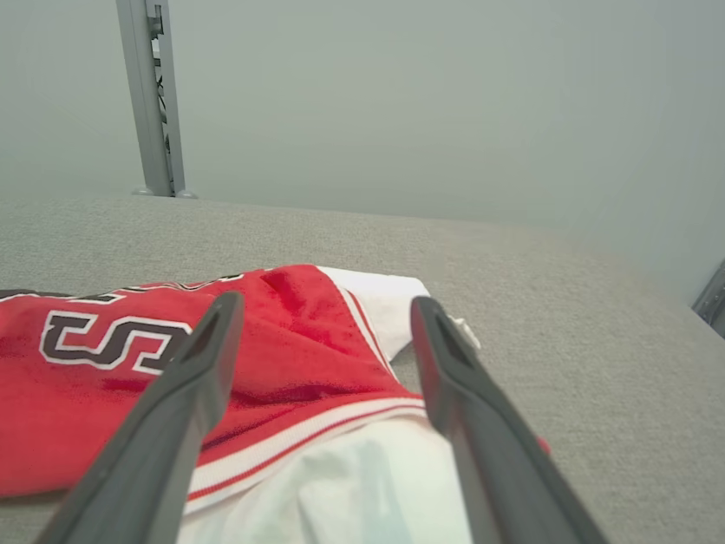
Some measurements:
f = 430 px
[request] Is point 75,114 nearer than 910 millimeters to the camera or not? Write 1 for yes and 0 for no.
[reply] 1
[request] How far from the camera would you say point 48,250 is? Tell me briefly.
[reply] The camera's distance to point 48,250 comes out to 278 millimeters.
[request] Figure out whether point 279,402 or point 678,26 is nearer the camera. Use a full sentence.
[reply] Between point 678,26 and point 279,402, the one closer to the camera is point 279,402.
[request] Does point 701,518 appear closer to the camera than point 663,117 in this picture? Write 1 for yes and 0 for no.
[reply] 1
[request] distance from camera to point 467,94? Tell me briefly.
[reply] Point 467,94 is at a depth of 610 millimeters.
[request] how far apart point 701,518 and point 467,94
Use a full sentence.
[reply] Measured point to point, point 701,518 and point 467,94 are 554 millimeters apart.
